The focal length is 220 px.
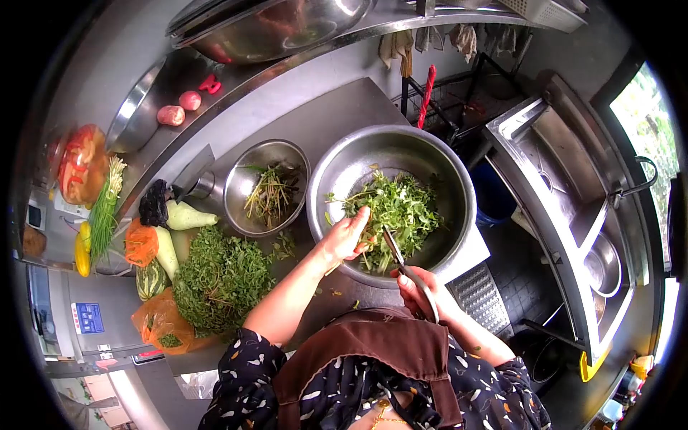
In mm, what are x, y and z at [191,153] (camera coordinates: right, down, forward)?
(-581, -269, 619)

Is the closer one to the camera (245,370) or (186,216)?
(245,370)

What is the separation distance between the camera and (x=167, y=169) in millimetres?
594

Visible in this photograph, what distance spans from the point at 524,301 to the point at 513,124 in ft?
4.423

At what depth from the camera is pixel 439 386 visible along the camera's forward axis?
0.169m

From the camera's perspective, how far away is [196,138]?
1.931 ft

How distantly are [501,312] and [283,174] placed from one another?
1.615 m

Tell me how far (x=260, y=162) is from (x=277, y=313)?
488 millimetres

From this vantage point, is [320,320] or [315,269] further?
[320,320]

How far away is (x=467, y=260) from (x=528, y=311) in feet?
4.538

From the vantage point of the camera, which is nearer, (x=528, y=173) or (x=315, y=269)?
(x=315, y=269)

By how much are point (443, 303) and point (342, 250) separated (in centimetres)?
18.6

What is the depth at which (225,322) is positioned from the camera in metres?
0.586

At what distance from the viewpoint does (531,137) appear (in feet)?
2.443

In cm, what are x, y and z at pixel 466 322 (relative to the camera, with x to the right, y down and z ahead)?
(19.6, 16.0, 30.6)

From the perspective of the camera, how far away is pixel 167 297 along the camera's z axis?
1.755 feet

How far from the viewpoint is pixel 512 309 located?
121.2 cm

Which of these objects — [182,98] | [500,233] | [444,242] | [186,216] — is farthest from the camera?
[500,233]

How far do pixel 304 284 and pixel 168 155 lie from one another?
35.4 cm

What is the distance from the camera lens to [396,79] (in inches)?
29.86

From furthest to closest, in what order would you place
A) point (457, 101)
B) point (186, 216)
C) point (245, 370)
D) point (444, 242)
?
point (457, 101)
point (186, 216)
point (444, 242)
point (245, 370)

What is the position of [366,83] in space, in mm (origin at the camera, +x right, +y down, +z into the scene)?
(62, -531, 688)

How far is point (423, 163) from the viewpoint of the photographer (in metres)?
0.572
